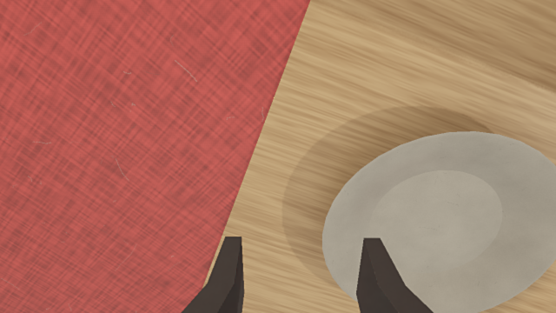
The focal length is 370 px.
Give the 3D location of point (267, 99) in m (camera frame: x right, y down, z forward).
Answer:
(-0.008, -0.043, 0.277)

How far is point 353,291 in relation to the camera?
13.15 inches

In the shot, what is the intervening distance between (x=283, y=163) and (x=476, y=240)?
0.182m

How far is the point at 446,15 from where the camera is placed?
9.52 inches

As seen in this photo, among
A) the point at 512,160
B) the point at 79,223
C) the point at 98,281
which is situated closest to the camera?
the point at 512,160

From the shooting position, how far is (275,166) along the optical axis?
0.302 m

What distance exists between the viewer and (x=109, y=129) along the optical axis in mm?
295

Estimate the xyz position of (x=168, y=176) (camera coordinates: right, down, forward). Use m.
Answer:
(-0.093, 0.017, 0.314)

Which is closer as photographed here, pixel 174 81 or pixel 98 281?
pixel 174 81

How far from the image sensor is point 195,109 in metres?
0.283

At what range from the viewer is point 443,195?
30.2 centimetres

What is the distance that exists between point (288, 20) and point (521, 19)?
152 mm

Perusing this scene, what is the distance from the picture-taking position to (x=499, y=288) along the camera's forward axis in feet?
1.075

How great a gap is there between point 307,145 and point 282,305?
0.184m

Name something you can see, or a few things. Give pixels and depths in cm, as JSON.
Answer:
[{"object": "plate", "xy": [450, 219], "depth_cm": 31.3}]

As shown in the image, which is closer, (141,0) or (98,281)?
(141,0)

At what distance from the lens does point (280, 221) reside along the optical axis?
32.8cm

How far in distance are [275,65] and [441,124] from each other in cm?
13.2
